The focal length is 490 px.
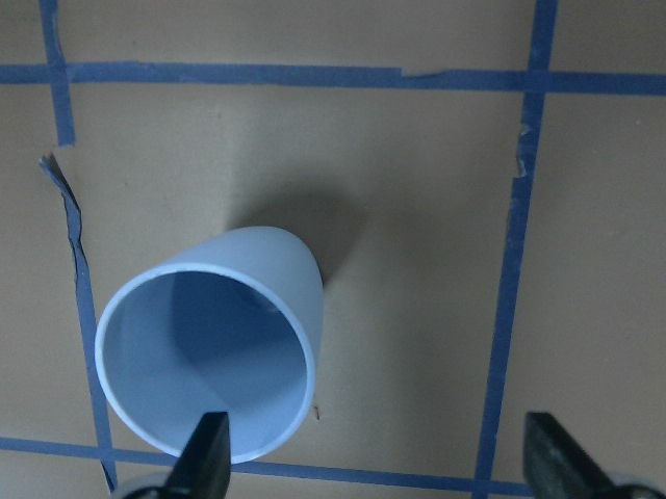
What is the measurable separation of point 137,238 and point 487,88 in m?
0.203

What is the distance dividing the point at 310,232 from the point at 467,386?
0.130 m

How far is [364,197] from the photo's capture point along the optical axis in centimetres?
25.5

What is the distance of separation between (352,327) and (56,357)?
190 mm

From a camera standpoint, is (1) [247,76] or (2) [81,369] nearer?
(1) [247,76]

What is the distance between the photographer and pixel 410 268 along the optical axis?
0.266m

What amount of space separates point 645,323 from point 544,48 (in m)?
0.157

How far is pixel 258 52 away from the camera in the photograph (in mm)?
237

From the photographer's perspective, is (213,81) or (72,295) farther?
(72,295)

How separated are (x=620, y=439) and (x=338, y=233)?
210 millimetres

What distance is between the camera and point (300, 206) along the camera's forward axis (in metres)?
0.260

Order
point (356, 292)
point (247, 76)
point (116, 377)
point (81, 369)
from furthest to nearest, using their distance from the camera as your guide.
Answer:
point (81, 369) > point (356, 292) > point (247, 76) > point (116, 377)

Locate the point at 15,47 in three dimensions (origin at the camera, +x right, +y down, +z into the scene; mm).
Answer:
(-166, -103, 246)

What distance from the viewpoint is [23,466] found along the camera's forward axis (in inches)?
13.26

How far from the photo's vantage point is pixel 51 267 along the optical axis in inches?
11.27

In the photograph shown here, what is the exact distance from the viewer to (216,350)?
0.246m

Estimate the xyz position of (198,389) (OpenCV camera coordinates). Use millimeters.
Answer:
(-65, 64, 222)

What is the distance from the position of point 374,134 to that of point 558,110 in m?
0.089

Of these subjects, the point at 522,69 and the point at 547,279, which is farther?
the point at 547,279

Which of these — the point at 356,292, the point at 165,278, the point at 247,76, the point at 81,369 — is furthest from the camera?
the point at 81,369

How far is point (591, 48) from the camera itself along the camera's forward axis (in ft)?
0.733

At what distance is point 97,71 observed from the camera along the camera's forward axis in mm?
247

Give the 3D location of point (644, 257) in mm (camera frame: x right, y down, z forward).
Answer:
(158, 4, 252)
